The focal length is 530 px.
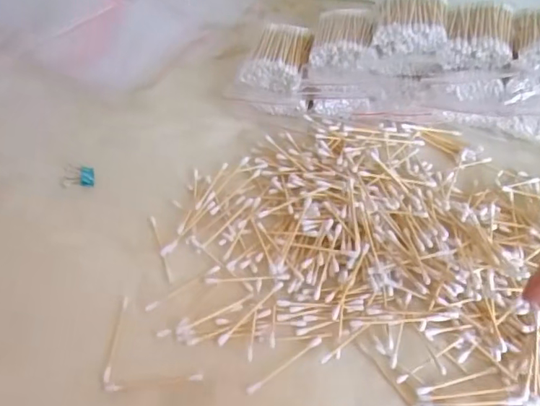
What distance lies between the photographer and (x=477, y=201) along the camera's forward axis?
46.8 centimetres

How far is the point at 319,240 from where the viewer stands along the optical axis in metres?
0.44

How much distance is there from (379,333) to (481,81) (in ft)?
0.80

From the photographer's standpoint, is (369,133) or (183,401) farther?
(369,133)

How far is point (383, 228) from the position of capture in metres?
0.45

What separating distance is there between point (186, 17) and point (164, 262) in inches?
13.12

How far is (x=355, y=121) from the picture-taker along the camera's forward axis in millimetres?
533

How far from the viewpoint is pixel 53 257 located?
1.431 ft

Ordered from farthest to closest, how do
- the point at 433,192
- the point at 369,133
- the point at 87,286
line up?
the point at 369,133 > the point at 433,192 > the point at 87,286

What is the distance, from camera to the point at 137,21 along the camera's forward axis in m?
0.61

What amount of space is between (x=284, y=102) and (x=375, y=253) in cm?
18.7

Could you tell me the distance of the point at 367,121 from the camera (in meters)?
0.53

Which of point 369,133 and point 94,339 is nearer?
point 94,339

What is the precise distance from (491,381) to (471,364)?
0.02 metres

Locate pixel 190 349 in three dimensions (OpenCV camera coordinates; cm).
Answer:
(-5.8, 10.8, 39.0)

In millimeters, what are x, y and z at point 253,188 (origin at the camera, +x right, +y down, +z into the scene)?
(-15, -13, 479)

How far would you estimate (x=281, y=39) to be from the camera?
531 mm

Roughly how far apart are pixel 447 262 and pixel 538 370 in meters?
0.10

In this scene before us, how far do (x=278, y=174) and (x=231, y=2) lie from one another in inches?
11.43

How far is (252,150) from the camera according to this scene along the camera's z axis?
51.2 cm

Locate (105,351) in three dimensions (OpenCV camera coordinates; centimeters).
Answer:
(-12.1, 10.9, 38.8)

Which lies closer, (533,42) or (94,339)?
(94,339)

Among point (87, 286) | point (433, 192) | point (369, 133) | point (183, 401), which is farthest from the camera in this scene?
point (369, 133)
